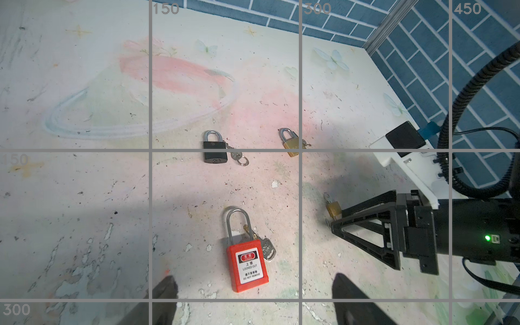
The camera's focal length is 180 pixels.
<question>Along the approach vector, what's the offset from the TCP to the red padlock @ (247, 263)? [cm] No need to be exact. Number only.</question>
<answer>8</answer>
